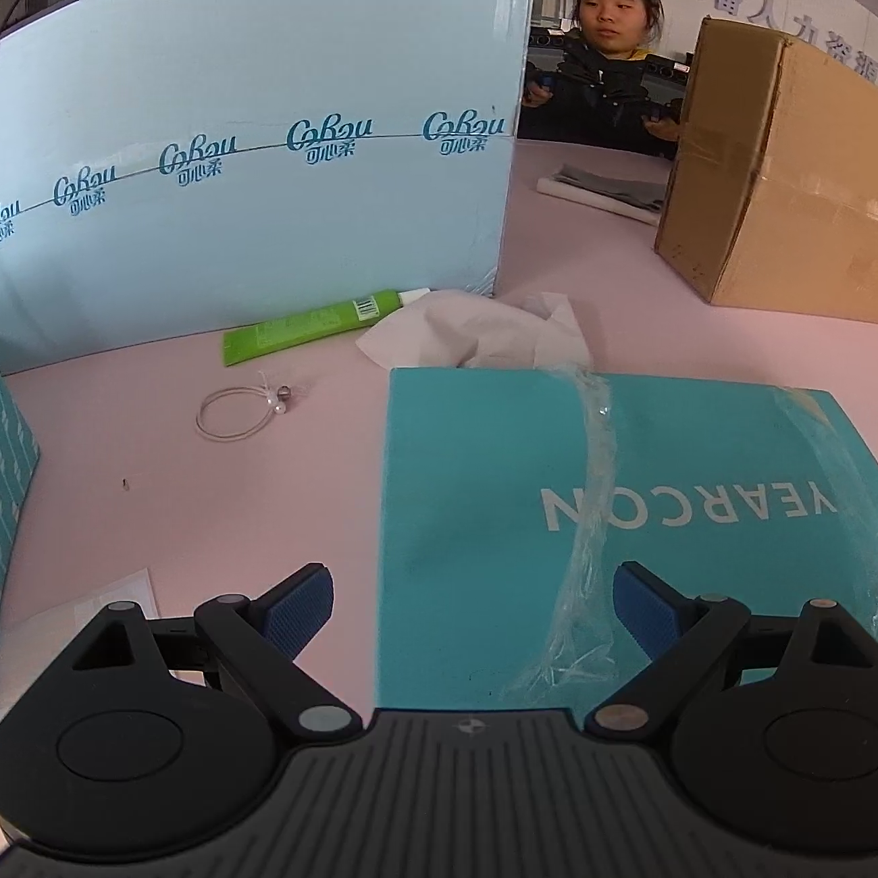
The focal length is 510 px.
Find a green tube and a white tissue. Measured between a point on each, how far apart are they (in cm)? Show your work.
Green tube: at (246, 342), depth ≈ 32.2 cm
White tissue: at (452, 327), depth ≈ 32.1 cm
Gap across the image ≈ 14.5 cm
Depth gap = 32.2 - 32.1 = 0.1 cm
Straight-line distance = √(gap across the image² + depth gap²) = √(14.5² + 0.1²) = 14.5 cm
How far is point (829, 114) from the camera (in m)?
0.28
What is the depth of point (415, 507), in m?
0.21
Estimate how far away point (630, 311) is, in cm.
40.1
